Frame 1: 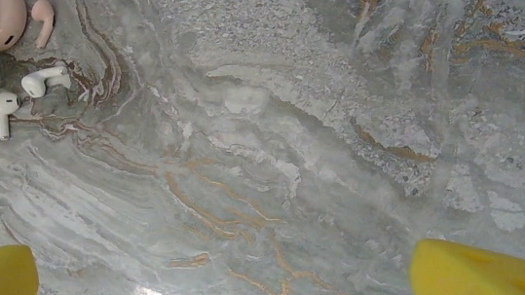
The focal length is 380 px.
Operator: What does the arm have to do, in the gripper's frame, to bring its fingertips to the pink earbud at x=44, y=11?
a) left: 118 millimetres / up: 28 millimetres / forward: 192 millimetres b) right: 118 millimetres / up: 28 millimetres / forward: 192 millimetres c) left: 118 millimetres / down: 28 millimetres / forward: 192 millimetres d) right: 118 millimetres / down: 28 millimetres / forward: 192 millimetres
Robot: a)
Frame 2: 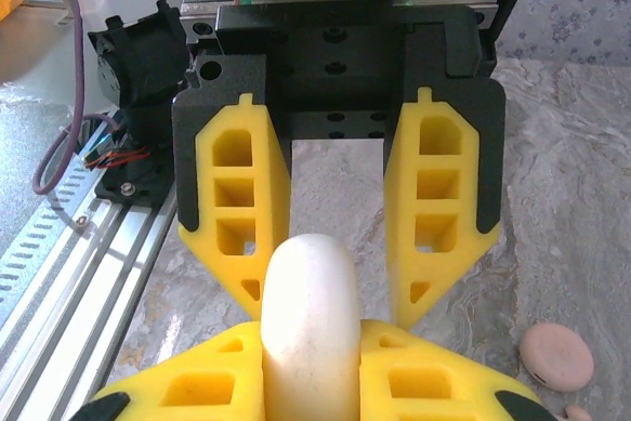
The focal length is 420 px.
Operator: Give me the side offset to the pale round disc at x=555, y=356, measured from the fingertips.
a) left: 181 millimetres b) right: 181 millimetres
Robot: b)
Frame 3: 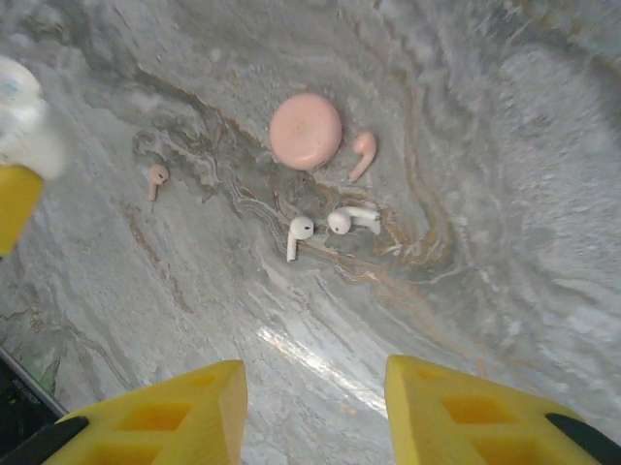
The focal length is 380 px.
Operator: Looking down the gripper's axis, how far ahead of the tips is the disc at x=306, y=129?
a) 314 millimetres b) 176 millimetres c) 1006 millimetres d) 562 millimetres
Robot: b)
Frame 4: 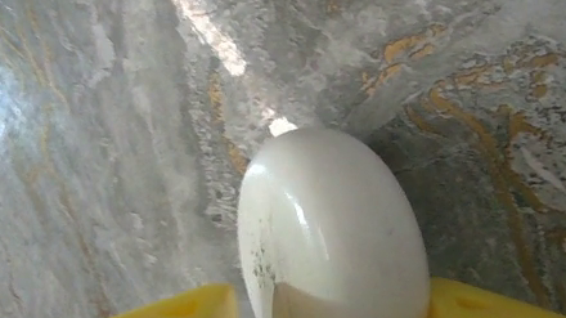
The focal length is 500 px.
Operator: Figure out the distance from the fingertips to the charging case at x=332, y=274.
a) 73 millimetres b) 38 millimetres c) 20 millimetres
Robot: c)
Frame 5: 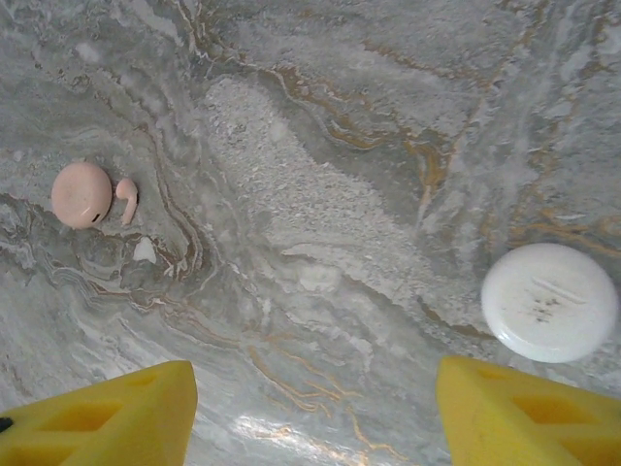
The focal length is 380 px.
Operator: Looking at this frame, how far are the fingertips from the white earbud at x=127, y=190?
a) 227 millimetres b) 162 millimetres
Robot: a)
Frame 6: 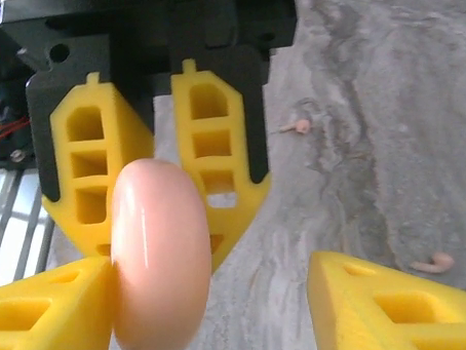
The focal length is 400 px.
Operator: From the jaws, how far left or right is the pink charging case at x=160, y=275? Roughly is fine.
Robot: Left: 11 millimetres
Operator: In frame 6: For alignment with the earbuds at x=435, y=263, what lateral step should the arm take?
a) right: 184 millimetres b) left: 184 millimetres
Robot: a)
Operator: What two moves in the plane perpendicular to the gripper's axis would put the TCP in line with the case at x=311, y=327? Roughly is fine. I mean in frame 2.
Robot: Left: 0 millimetres / up: 16 millimetres
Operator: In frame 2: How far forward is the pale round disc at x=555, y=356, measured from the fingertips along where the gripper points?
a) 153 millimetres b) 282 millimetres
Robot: a)
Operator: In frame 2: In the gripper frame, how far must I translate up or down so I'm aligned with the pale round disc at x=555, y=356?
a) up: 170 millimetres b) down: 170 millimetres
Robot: b)
